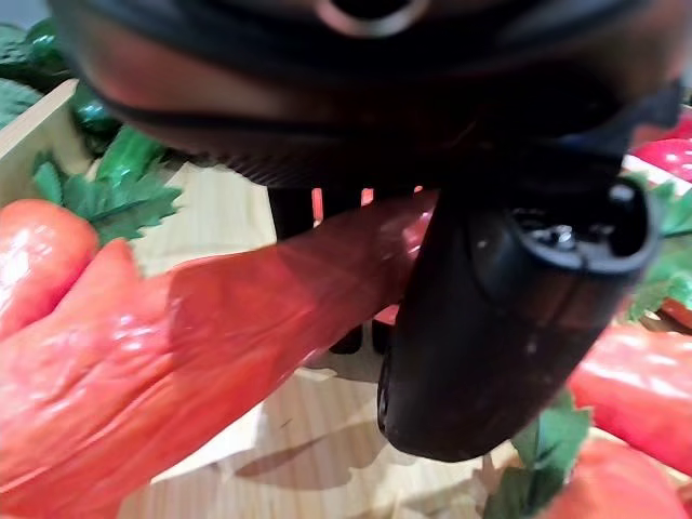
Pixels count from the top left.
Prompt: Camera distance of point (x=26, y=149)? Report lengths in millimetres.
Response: The depth is 158 millimetres.

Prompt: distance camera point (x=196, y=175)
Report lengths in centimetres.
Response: Roughly 23.3 centimetres from the viewpoint.

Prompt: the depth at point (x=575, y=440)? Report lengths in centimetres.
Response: 9.7 centimetres, roughly.

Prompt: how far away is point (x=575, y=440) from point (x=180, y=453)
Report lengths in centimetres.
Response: Best guess: 10.7 centimetres.

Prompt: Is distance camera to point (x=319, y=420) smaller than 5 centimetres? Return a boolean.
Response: False

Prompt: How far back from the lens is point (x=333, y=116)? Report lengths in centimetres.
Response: Estimated at 4.9 centimetres.

